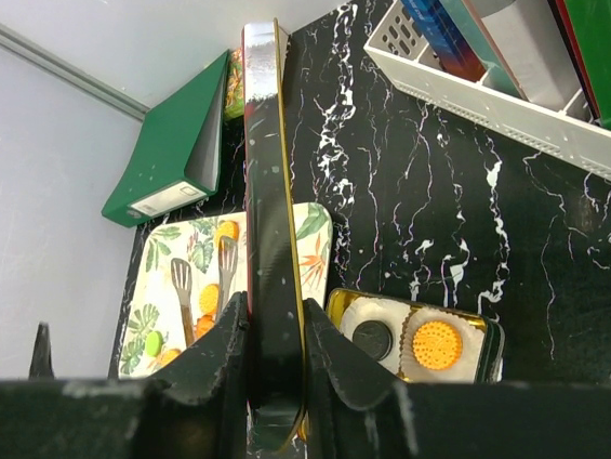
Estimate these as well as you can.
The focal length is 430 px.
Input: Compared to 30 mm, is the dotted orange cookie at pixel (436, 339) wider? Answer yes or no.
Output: yes
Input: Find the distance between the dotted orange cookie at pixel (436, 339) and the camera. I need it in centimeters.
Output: 41.6 cm
